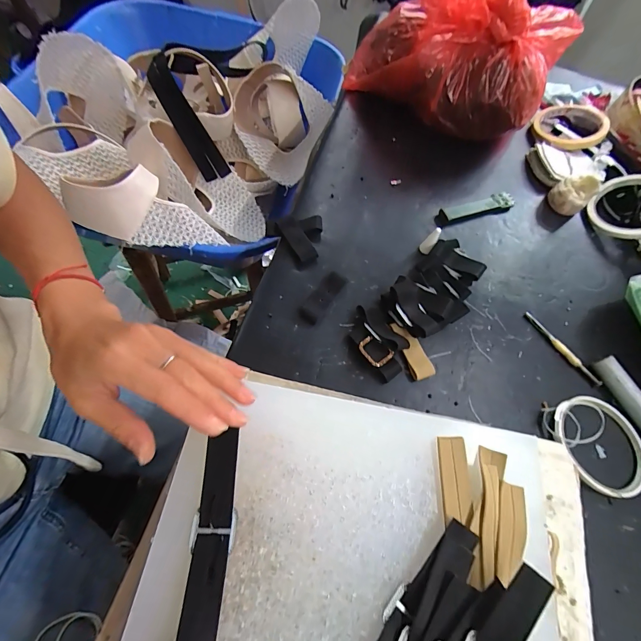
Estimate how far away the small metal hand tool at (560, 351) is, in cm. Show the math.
Edge pixels: (524, 313), (600, 386)
Actual size parallel to the image plane ~ 10.9 cm
Size in pixels = sqrt((600 - 524)**2 + (386 - 313)**2) = 105 px
Focal length ~ 340 px
Depth = focal length * actual size / size in pixels = 340 * 10.9 / 105 = 35.3 cm
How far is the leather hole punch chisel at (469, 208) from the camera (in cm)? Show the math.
Edge pixels: (434, 219), (513, 199)
Actual size parallel to the image plane ~ 10.0 cm
Size in pixels = sqrt((513 - 434)**2 + (219 - 199)**2) = 81 px
Depth = focal length * actual size / size in pixels = 340 * 10.0 / 81 = 42.0 cm
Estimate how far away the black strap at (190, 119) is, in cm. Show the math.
Edge pixels: (153, 57), (220, 178)
Actual size parallel to the image plane ~ 22.2 cm
Size in pixels = sqrt((220 - 153)**2 + (178 - 57)**2) = 138 px
Depth = focal length * actual size / size in pixels = 340 * 22.2 / 138 = 54.7 cm
